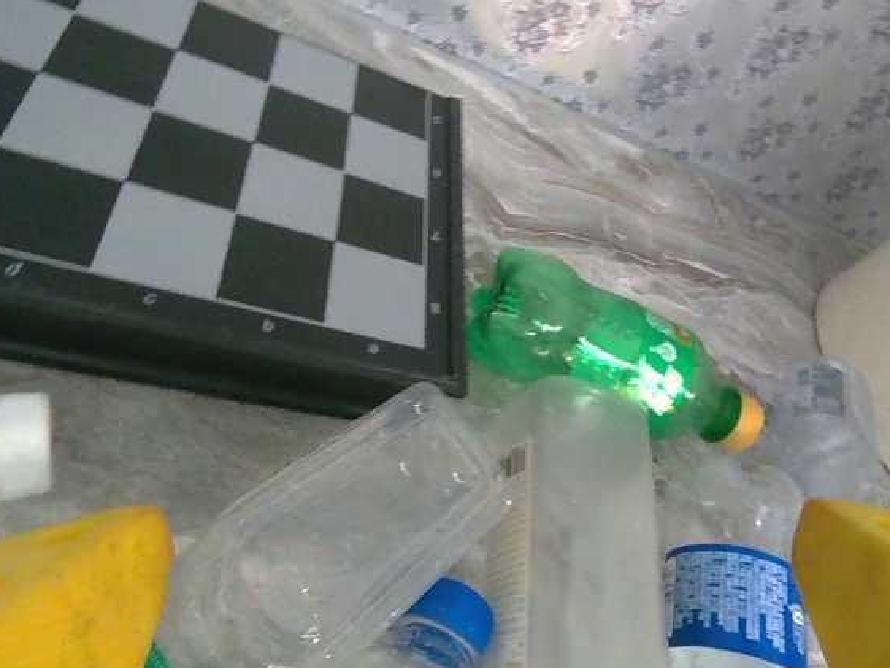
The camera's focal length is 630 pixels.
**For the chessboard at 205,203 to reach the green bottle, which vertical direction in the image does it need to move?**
down

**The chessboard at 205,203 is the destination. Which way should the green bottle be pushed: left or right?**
left

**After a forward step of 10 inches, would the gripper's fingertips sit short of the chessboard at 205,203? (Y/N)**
N

